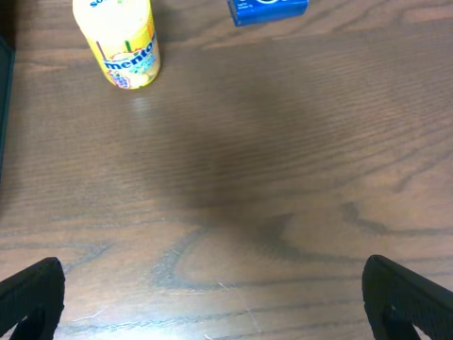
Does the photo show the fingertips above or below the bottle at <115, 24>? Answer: below
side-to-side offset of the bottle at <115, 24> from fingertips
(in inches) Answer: left: 2.7 inches
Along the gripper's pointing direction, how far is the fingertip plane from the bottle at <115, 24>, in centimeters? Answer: 16.9 centimeters
